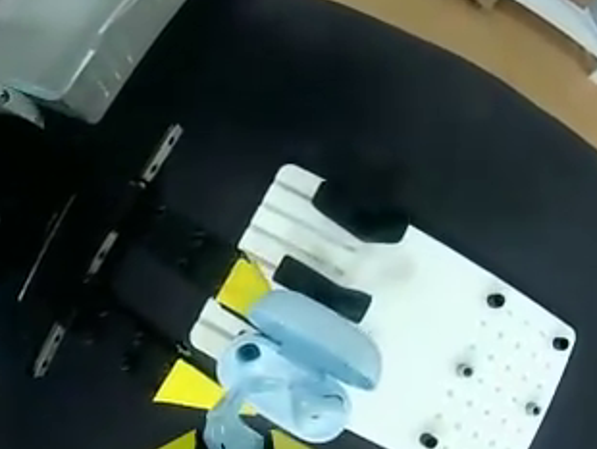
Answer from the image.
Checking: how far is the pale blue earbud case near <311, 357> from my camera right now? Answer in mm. Estimated at 123 mm.
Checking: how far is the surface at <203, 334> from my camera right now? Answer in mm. Estimated at 282 mm.
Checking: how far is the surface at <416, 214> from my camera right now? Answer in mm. Estimated at 319 mm.
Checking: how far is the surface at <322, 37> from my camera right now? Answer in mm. Estimated at 359 mm.
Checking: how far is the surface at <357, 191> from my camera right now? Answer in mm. Estimated at 321 mm.
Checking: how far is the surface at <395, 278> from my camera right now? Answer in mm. Estimated at 298 mm.
